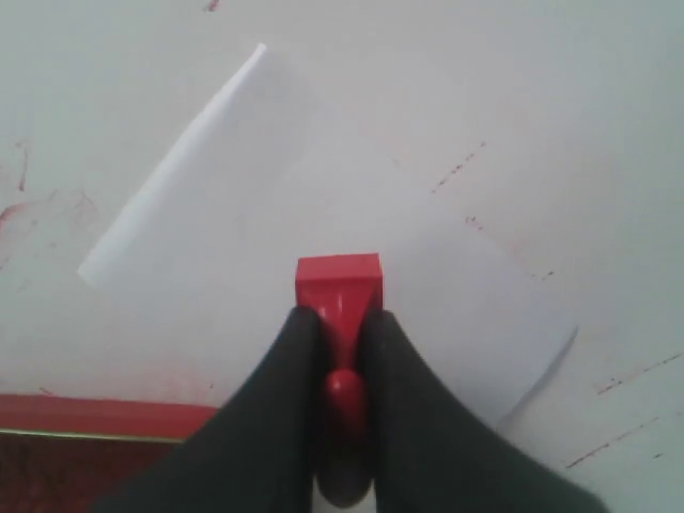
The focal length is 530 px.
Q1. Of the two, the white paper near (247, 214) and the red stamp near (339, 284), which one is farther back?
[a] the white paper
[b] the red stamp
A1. [a] the white paper

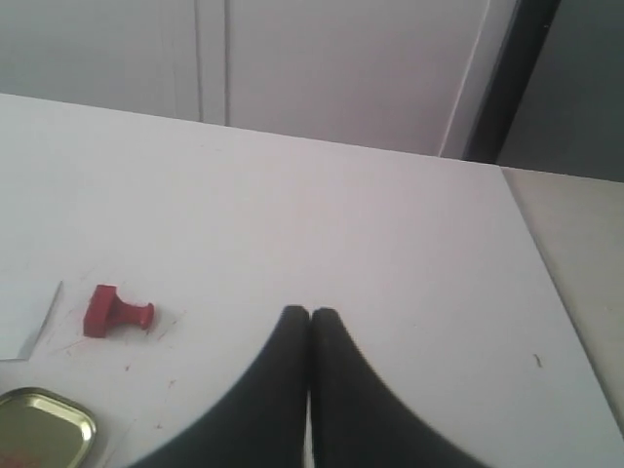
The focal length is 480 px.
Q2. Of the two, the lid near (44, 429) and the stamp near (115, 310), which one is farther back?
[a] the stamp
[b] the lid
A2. [a] the stamp

